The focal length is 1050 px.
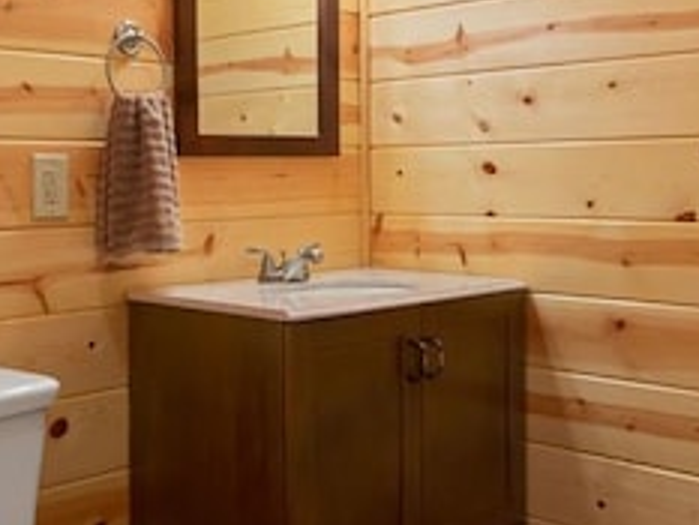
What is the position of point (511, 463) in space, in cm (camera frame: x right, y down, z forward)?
(34, 42, 236)

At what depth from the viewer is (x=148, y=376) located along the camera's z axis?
208cm

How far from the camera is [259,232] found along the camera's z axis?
2.39m

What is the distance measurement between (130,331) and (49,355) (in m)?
0.18

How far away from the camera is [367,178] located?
2647mm

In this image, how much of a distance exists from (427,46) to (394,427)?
3.11 ft

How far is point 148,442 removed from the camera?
210 cm

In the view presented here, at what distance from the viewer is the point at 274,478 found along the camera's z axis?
1.86m

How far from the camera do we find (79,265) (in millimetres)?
2033

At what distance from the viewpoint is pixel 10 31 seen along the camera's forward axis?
6.18 feet

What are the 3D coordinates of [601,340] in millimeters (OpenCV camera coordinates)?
(522, 155, 2274)

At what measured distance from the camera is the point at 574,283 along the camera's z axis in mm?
2296

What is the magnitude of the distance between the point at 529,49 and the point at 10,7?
1.11 meters

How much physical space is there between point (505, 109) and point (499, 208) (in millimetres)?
224

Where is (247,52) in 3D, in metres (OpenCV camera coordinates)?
(-0.23, -0.47, 2.32)

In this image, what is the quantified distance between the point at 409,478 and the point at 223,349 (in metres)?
0.46

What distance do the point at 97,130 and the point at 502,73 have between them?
3.01 ft

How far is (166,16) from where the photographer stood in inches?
84.4
